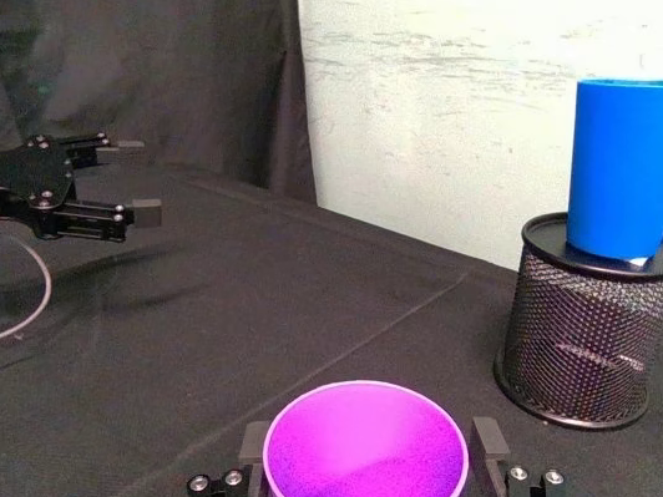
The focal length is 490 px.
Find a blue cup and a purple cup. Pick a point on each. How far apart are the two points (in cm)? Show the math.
Blue cup: at (642, 131), depth ≈ 21.3 cm
Purple cup: at (368, 460), depth ≈ 16.8 cm
Gap in the image plane ≈ 17.7 cm
Depth gap = 21.3 − 16.8 = 4.5 cm
Distance = √(gap in the image plane² + depth gap²) = √(17.7² + 4.5²) = 18.3 cm
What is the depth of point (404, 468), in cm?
16.5
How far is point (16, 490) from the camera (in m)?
0.233
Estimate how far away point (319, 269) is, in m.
0.454
